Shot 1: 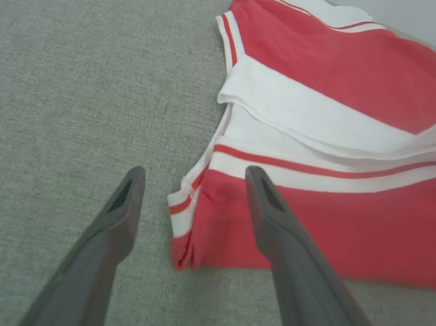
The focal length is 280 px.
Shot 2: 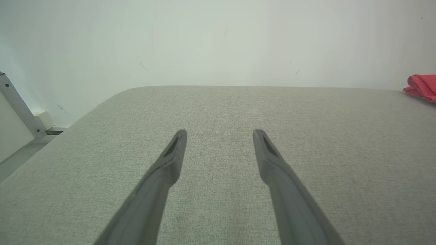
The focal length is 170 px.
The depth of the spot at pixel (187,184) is 212 mm.
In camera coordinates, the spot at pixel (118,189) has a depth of 210 mm.
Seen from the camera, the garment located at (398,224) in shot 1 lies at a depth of 164 mm.
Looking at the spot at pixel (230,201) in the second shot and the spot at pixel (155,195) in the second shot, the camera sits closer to the spot at pixel (155,195) in the second shot.
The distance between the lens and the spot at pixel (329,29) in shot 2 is 547 mm.
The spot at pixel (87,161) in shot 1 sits 127 mm from the camera.
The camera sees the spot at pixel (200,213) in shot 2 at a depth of 185 mm.
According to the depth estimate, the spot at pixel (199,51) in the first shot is 193 mm from the camera.
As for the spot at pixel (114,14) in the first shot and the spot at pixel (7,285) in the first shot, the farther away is the spot at pixel (114,14) in the first shot.
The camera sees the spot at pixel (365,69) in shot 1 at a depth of 244 mm.
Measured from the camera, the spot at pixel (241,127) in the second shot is 294 mm away.
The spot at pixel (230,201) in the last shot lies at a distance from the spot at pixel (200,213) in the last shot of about 38 mm.
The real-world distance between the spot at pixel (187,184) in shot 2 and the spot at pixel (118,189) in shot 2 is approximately 89 mm.
